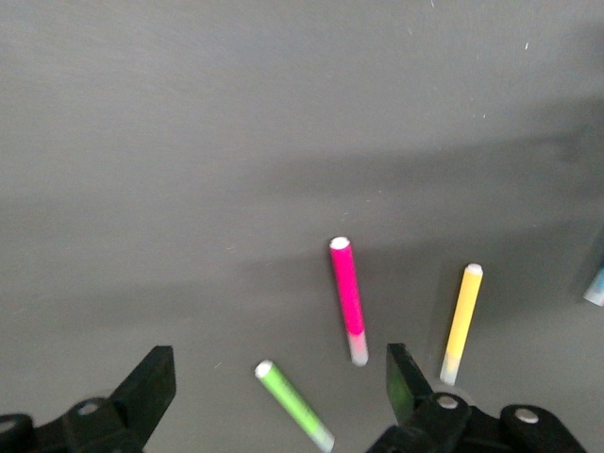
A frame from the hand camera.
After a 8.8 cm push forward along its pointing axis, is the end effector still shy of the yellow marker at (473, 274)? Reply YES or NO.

YES

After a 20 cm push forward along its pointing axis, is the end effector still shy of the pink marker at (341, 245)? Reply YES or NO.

NO

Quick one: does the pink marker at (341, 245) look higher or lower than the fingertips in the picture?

higher

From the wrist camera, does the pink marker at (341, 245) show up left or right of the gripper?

right

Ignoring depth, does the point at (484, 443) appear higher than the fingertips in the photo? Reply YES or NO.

NO

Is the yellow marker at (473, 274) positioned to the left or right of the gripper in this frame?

right

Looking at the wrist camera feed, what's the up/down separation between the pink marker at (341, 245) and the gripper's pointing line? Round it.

up: 4 cm

